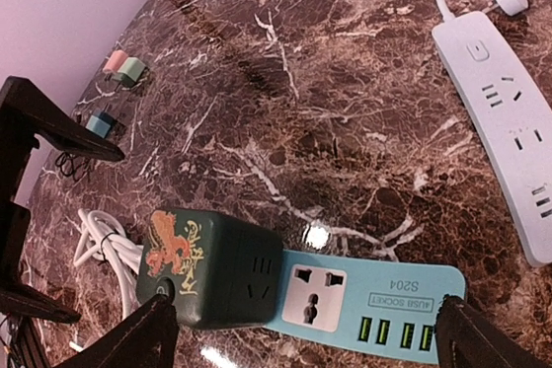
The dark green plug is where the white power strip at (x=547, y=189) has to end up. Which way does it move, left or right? left
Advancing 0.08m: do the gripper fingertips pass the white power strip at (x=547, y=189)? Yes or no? yes
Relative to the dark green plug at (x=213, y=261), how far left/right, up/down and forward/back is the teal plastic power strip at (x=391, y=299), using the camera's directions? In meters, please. right: 0.083, down: 0.025 and forward: 0.014
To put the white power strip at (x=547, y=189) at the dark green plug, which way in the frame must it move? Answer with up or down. down
